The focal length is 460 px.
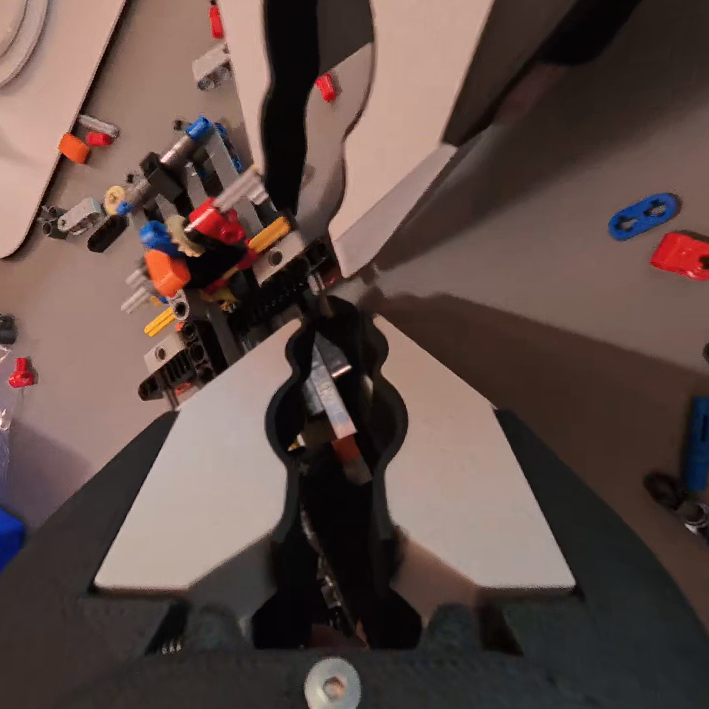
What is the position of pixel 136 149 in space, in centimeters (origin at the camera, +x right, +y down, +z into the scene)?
(-9.9, -9.2, 20.7)

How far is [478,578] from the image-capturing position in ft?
0.209

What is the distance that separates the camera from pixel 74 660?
0.173ft

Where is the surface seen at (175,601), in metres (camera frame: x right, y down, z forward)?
(-0.024, 0.033, 0.060)

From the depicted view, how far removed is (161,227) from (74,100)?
0.145m

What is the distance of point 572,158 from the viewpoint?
0.138 meters

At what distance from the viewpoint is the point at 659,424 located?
0.128 meters

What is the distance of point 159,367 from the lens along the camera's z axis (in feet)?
0.549

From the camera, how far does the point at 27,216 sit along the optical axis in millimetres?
231

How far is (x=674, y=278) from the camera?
0.128 m

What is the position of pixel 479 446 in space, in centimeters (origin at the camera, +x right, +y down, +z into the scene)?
(2.3, 1.7, 8.6)

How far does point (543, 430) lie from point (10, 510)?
271 millimetres

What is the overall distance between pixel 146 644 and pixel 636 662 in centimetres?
5.9

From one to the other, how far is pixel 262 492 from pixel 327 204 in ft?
0.400

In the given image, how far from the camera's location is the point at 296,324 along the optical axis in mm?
125

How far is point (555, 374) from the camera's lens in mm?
139
